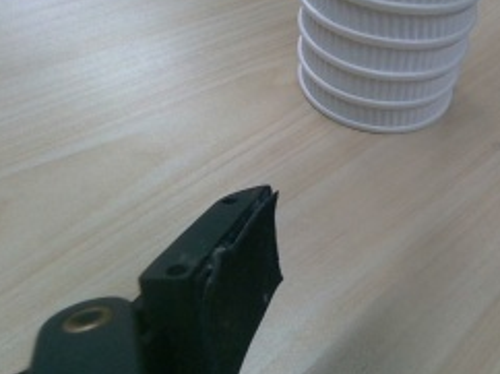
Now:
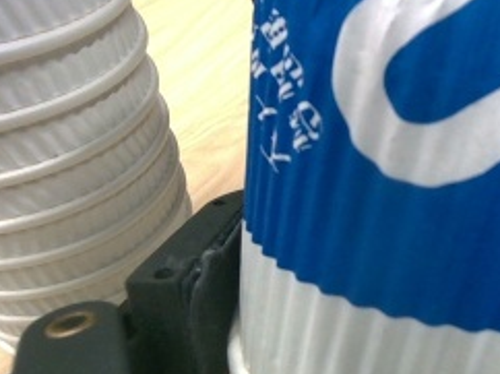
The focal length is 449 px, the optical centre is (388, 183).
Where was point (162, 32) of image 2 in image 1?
out of view
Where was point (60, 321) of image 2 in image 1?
on the gripper
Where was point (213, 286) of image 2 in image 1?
on the gripper
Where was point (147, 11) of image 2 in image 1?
out of view
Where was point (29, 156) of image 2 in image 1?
out of view
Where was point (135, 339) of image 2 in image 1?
on the gripper
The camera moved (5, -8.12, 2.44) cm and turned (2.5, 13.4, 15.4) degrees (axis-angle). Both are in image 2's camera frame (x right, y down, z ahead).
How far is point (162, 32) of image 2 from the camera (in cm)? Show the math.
In image 1: out of view, so can't triangulate
Depth ≈ 36.8 cm
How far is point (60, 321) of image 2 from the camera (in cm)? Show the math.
In image 1: it moves with the camera, so can't triangulate
Depth ≈ 6.0 cm
